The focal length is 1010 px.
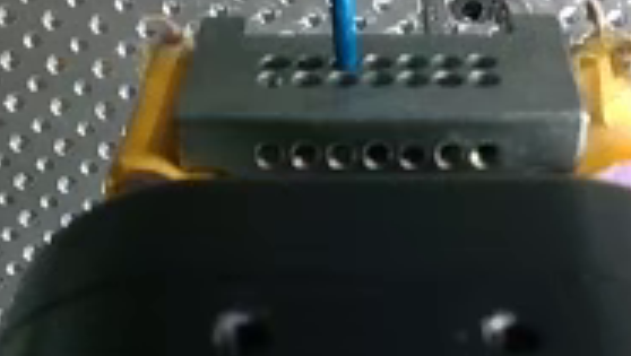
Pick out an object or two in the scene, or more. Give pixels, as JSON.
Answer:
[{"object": "grey connector", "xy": [378, 130]}]

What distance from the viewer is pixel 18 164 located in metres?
0.483

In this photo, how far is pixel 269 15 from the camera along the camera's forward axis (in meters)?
0.447

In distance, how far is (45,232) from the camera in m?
0.503

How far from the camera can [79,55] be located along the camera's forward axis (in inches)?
17.96

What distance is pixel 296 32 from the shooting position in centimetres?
44.8

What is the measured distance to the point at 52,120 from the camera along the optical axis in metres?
0.472

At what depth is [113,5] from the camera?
444mm

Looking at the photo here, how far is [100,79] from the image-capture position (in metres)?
0.461
